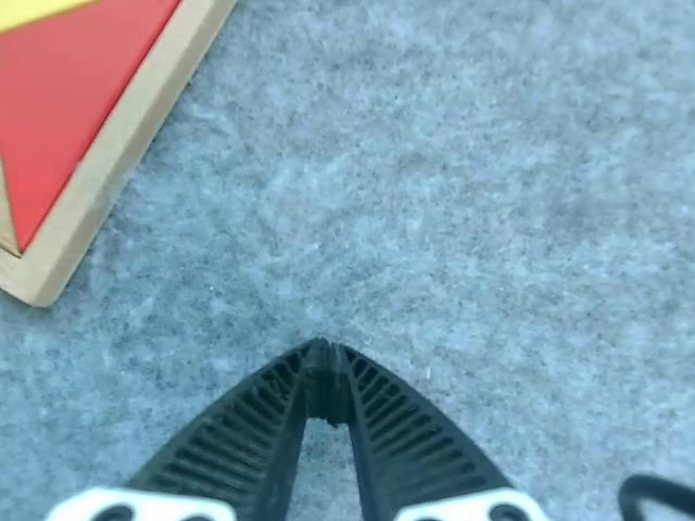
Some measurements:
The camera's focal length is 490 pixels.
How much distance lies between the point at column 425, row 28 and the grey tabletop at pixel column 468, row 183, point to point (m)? 0.050 meters
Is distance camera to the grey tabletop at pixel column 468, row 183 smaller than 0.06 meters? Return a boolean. false
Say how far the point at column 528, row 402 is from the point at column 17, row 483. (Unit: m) 0.144 meters
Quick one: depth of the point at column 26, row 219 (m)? 0.140 meters
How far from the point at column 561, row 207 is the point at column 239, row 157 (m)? 0.095 meters
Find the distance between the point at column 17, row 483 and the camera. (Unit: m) 0.137 meters
